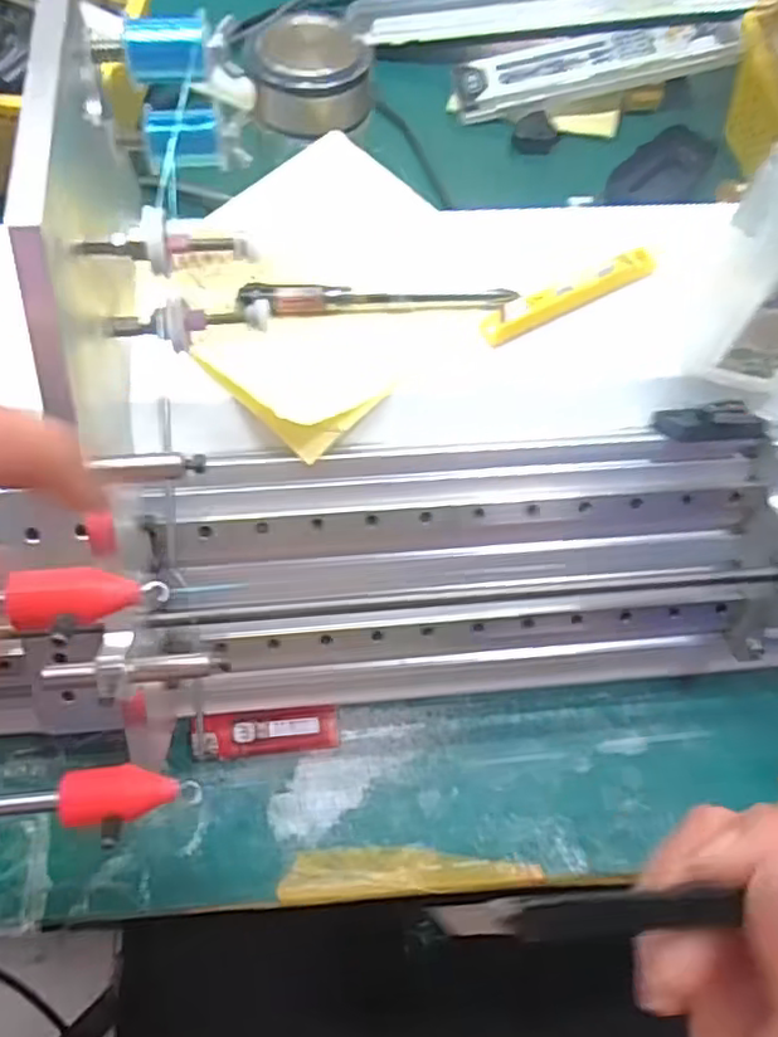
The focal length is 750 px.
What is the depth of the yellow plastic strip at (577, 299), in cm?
37.2
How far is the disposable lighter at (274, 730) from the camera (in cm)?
40.5
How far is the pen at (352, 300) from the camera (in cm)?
36.4
